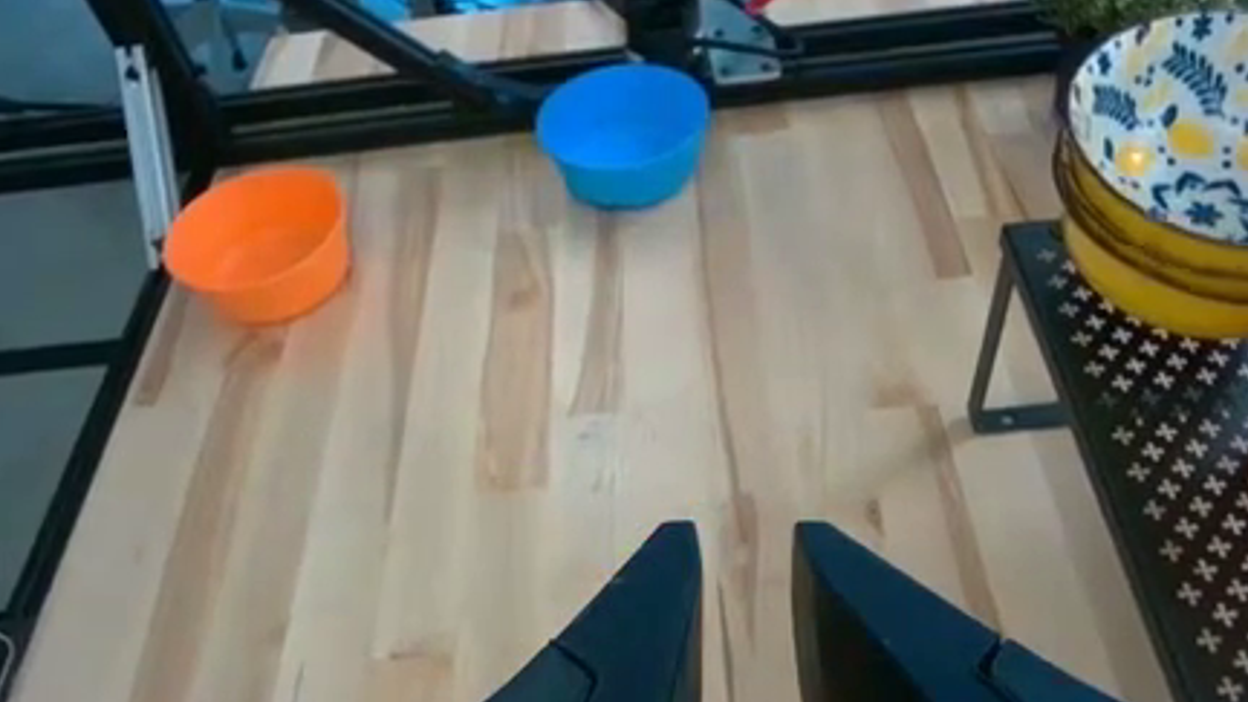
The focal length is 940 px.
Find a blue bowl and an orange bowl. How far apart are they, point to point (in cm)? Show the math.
Blue bowl: at (619, 125), depth: about 68.3 cm
Orange bowl: at (255, 249), depth: about 64.4 cm
Difference in the image plane: about 26.6 cm
Depth difference = 68.3 - 64.4 = 3.9 cm
Distance = sqrt(difference in the image plane^2 + depth difference^2) = sqrt(26.6^2 + 3.9^2) = 26.9 cm
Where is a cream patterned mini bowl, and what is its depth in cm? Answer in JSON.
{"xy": [1185, 91], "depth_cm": 36.1}
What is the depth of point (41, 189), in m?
0.737
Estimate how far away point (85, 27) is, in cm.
258.8
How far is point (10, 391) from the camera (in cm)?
173.4
